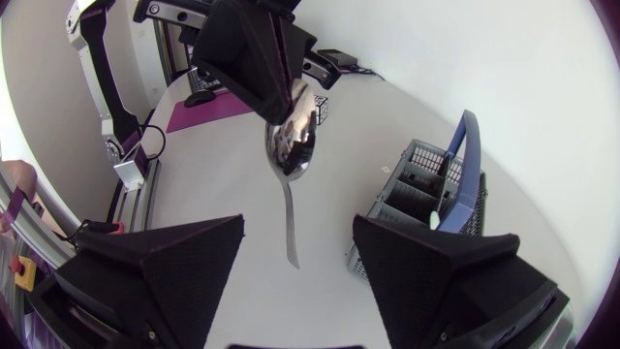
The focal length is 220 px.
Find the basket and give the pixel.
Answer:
(425, 189)

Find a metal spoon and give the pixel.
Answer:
(290, 145)

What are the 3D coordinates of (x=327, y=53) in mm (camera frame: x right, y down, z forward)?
(140, -575, 1052)

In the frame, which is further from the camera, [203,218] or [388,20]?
[388,20]

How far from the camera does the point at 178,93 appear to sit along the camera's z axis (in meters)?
0.862

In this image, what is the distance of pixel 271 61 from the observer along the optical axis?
8.8 cm

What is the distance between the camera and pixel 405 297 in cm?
5.8

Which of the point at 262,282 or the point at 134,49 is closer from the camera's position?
the point at 262,282

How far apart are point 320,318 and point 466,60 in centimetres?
75.6

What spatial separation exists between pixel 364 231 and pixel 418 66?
0.830 metres

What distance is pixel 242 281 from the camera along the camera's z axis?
0.926 feet

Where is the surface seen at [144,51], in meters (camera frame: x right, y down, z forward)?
(-1.921, -1.370, 1.941)

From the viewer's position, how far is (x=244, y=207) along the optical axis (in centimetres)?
38.8

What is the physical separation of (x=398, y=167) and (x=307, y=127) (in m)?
0.239

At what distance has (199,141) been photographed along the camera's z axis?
0.556 m

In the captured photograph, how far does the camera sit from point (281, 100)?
88 mm

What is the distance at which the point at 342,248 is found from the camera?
1.060ft

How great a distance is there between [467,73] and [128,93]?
9.414 ft

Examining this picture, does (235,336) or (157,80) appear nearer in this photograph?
(235,336)
